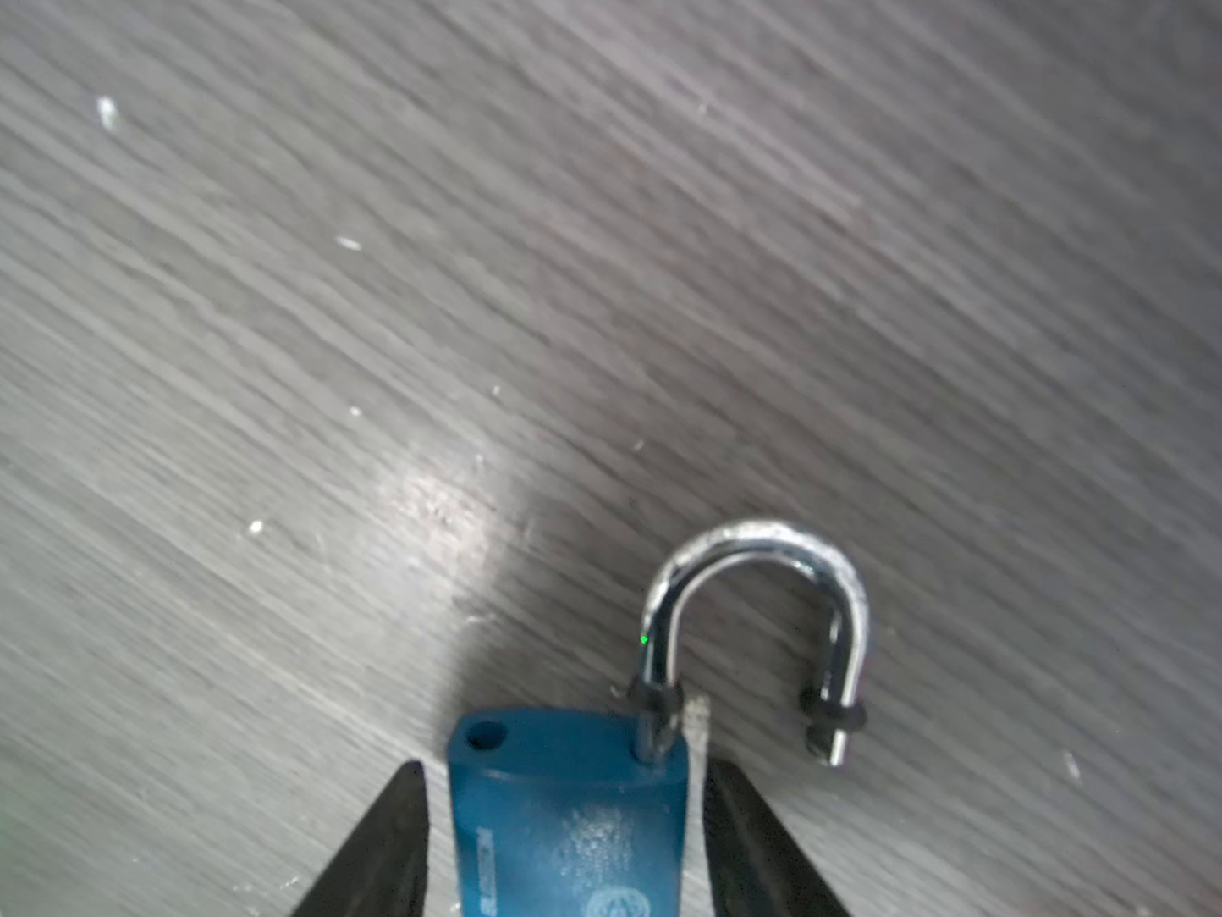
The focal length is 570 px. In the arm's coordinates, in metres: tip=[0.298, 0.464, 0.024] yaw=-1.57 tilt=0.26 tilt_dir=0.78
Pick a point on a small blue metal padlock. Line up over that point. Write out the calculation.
Small blue metal padlock: at (566, 781)
Spot straight below the gripper: (569, 788)
Offset right in the image ≈ 0.001 m
Offset up in the image ≈ 0.009 m
Image right, in the arm's axes = (cos(yaw), sin(yaw)) = (cos(-1.57), sin(-1.57)) = (0.001, -1.000)
Image up, in the arm's axes = (-sin(yaw), cos(yaw)) = (1.000, 0.001)
Move = offset right × image right + offset up × image up = 0.001 × (0.001, -1.000) + 0.009 × (1.000, 0.001) = (0.009, -0.001) m
Goal = tip + move = (0.298, 0.464) + (0.009, -0.001) = (0.307, 0.463) m
Distance to move = √(0.009² + (-0.001)²) = 0.009 m
Lined up before the move (within 0.02 m)? 0.009 < 0.02, so yes
